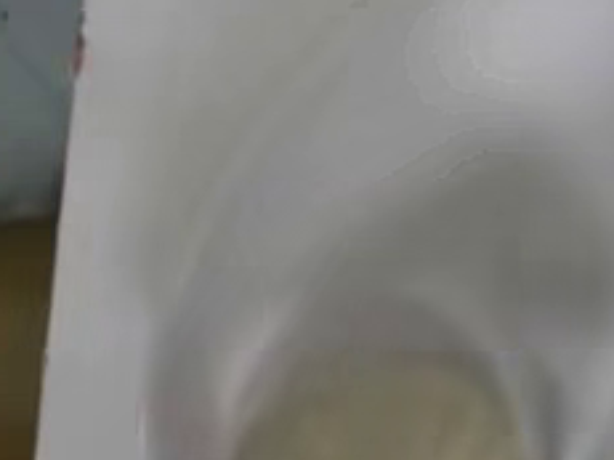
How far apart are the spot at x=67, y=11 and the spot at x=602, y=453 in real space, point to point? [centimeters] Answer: About 68.3 cm apart.
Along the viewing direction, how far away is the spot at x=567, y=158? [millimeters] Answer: Close to 240 mm.
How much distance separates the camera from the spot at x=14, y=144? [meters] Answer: About 0.817 m from the camera.
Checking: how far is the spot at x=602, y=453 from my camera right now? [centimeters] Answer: 23.6 cm, roughly.
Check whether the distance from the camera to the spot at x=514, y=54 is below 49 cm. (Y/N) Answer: Y
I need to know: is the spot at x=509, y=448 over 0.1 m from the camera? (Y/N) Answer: Y
